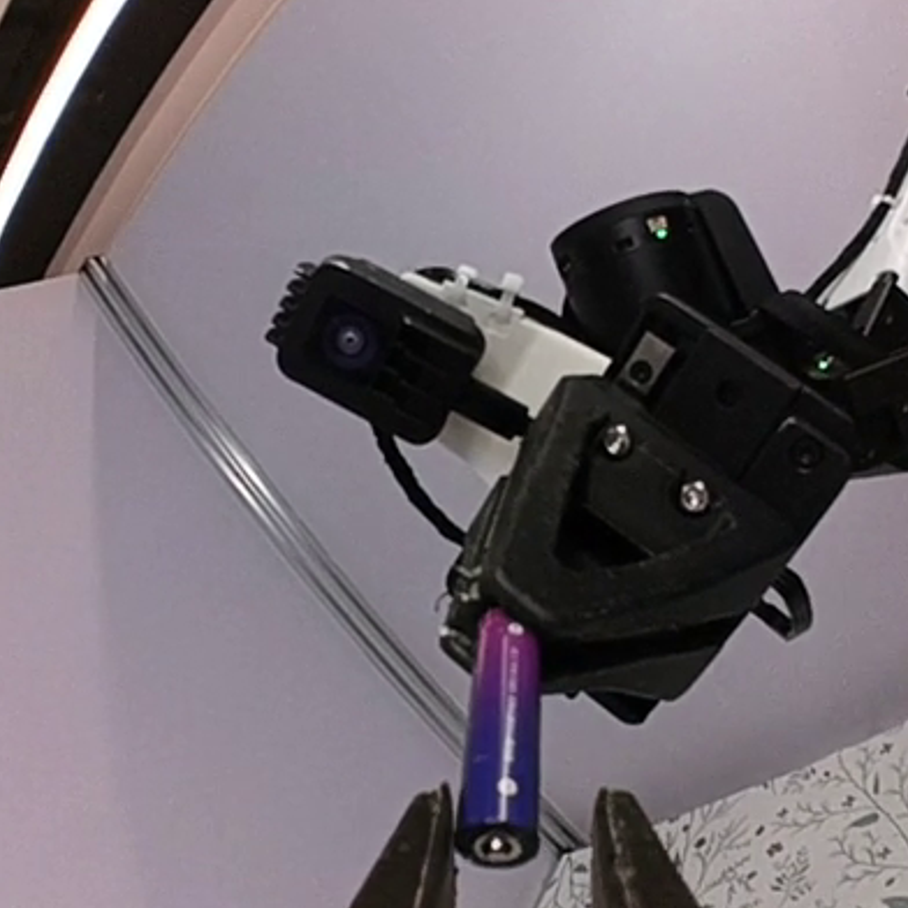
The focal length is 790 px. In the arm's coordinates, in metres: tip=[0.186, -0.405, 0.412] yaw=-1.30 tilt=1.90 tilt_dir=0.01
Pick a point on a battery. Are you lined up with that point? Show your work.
Battery: at (494, 816)
Going straight down, the gripper lands at: (523, 823)
Gap right in the picture ≈ 0.001 m
Gap up in the picture ≈ -0.009 m
Picture right, in the arm's axes = (cos(yaw), sin(yaw)) = (cos(-1.30), sin(-1.30)) = (0.267, -0.964)
Picture up, in the arm's axes = (-sin(yaw), cos(yaw)) = (0.964, 0.267)
Move = gap right × picture right + gap up × picture up = 0.001 × (0.267, -0.964) + (-0.009) × (0.964, 0.267) = (-0.008, -0.003) m
New position = tip + move = (0.186, -0.405) + (-0.008, -0.003) = (0.178, -0.408) m
Distance to move = √((-0.008)² + (-0.003)²) = 0.009 m
Lined up (within 0.02 m)? 0.009 < 0.02, so yes
